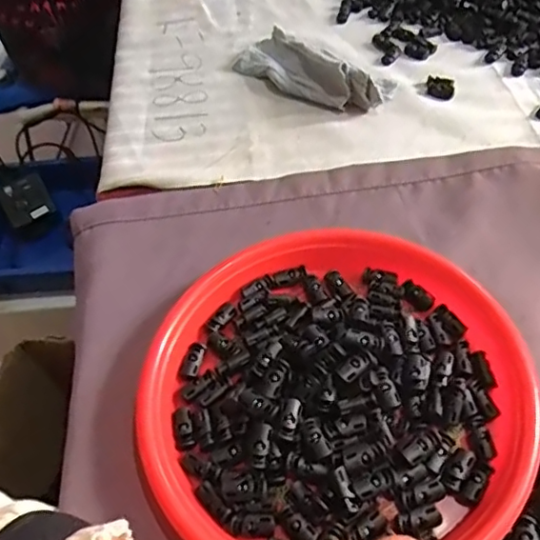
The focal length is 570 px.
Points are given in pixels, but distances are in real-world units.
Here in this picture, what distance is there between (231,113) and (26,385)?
1.367 feet

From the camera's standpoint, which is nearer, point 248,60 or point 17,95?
point 248,60

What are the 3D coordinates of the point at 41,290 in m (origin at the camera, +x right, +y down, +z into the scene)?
(-0.348, 0.030, 0.882)

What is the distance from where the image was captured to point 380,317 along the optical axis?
419 mm

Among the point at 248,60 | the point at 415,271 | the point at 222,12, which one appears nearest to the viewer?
the point at 415,271

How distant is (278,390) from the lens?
39.0cm

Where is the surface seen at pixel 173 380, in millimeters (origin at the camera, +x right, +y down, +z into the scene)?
(-69, 79, 415)

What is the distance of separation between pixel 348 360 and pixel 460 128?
0.978 ft

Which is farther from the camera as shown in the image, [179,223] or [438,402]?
[179,223]

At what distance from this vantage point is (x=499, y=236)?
0.466m

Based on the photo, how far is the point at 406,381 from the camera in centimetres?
38.6

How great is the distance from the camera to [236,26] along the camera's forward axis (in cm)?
70.9

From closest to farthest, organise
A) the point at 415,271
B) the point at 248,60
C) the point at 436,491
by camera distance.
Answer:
the point at 436,491
the point at 415,271
the point at 248,60

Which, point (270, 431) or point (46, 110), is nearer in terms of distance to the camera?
point (270, 431)

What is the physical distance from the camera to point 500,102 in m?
0.580

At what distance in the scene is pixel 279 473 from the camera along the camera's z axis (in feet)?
1.200

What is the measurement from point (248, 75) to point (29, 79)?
0.562m

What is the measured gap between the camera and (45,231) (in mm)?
948

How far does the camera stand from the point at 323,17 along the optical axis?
70.4cm

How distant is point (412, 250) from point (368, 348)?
0.304ft

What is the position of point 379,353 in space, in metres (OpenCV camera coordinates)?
(0.076, 0.058, 0.395)

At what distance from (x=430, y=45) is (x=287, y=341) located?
419 millimetres

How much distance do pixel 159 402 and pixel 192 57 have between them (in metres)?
0.444
